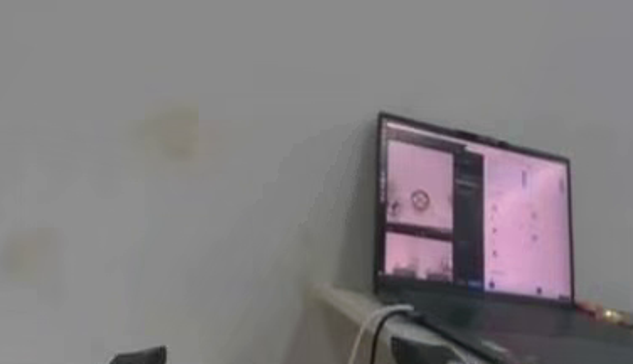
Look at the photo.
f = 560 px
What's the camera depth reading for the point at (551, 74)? 990 mm.
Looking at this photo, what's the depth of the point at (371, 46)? 842 mm.
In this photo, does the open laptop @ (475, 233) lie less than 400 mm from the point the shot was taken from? No.
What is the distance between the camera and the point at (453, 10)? 903 mm.
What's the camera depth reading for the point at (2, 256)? 627 mm.
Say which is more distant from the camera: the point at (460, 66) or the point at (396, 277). The point at (460, 66).
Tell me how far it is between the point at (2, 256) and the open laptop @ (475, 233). 645 mm.
